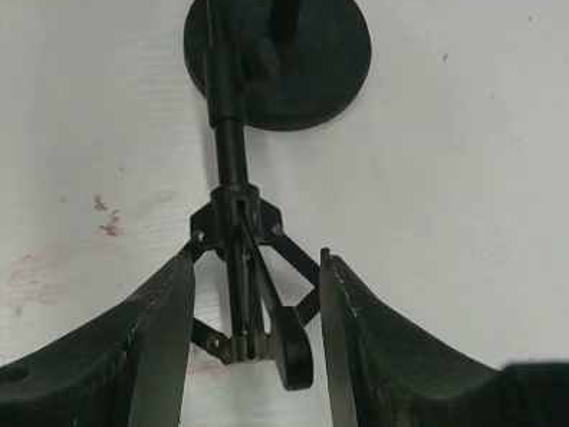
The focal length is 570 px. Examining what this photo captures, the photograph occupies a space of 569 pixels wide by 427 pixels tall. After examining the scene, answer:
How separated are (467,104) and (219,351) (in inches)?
8.85

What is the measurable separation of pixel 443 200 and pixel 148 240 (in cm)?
17.1

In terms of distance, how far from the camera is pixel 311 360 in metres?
0.15

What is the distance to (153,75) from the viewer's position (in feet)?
1.09

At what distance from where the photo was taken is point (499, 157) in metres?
0.35

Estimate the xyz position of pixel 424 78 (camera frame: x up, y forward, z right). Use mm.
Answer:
(87, 360, 90)

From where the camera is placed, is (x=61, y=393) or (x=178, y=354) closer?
(x=61, y=393)

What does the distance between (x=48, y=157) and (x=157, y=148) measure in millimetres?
59

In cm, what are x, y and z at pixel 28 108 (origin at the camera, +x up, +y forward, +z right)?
(5.9, 31.4, -14.5)

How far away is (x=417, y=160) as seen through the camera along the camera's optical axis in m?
0.34

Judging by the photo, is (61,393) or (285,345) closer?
(61,393)

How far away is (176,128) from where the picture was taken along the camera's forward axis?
1.063 feet

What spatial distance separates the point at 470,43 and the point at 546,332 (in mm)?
190

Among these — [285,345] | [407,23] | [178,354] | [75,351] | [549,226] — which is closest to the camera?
[75,351]

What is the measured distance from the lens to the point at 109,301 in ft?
0.95

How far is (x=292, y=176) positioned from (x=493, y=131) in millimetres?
134

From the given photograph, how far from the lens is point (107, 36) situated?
33.5 centimetres

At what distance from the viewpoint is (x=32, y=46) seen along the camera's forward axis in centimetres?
32.6

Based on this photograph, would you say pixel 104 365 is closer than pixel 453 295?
Yes

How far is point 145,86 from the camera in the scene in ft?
1.08

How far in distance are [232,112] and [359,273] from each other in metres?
0.12

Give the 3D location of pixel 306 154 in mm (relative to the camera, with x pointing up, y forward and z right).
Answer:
(35, 331, 13)

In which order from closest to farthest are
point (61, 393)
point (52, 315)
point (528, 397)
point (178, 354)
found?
point (528, 397), point (61, 393), point (178, 354), point (52, 315)
